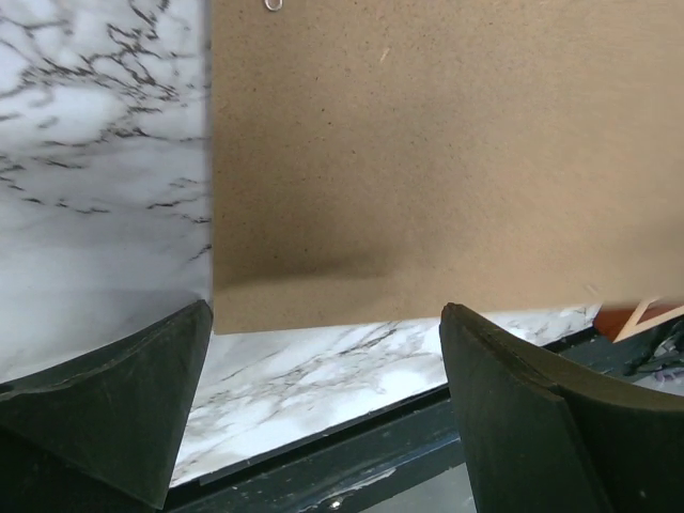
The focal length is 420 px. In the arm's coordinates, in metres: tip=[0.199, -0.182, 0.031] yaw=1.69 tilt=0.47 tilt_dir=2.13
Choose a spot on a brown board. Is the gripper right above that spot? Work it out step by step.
Brown board: pixel (419, 155)
Where the gripper would land: (312, 289)
Offset right in the image ≈ 0.039 m
Offset up in the image ≈ 0.049 m
Image right, in the arm's axes = (cos(yaw), sin(yaw)) = (cos(1.69), sin(1.69)) = (-0.119, 0.993)
Image up, in the arm's axes = (-sin(yaw), cos(yaw)) = (-0.993, -0.119)
Move = offset right × image right + offset up × image up = 0.039 × (-0.119, 0.993) + 0.049 × (-0.993, -0.119) = (-0.053, 0.033) m
Target = tip + move = (0.199, -0.182) + (-0.053, 0.033) = (0.146, -0.149) m
Distance to move = √((-0.053)² + 0.033²) = 0.062 m
Lined up (within 0.02 m)? 0.062 ≥ 0.02, so no
